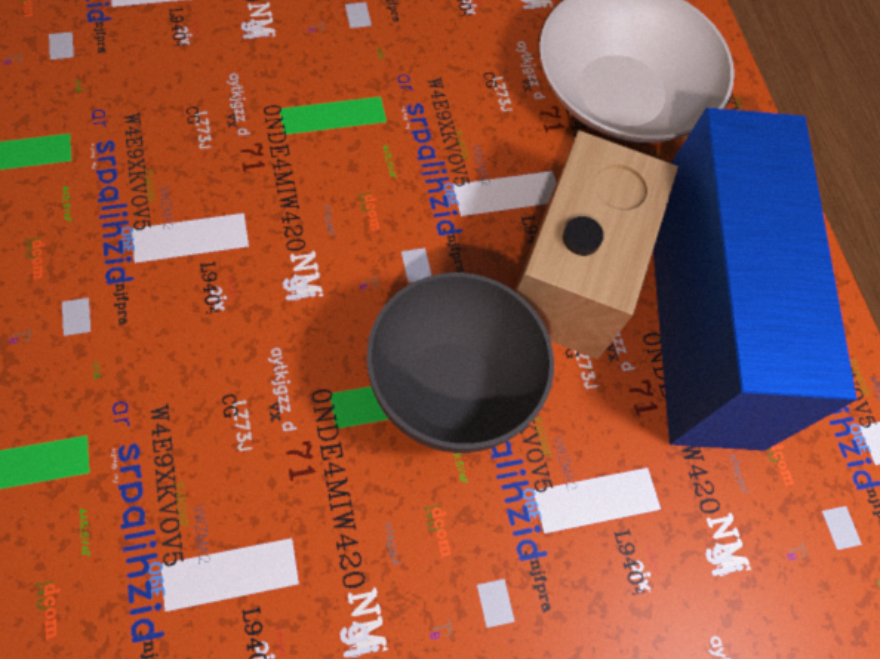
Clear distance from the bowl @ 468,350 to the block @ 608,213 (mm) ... 4 mm
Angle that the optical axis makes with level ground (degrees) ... 66 degrees
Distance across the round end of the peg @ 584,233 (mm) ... 20 mm
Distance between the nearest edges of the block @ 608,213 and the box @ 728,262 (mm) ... 6 mm
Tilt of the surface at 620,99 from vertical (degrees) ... 90 degrees
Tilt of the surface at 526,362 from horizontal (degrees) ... 64 degrees
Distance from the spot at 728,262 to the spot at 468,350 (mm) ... 145 mm
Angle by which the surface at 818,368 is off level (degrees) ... 0 degrees
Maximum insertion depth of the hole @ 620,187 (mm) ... 3 mm
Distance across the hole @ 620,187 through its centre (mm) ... 29 mm
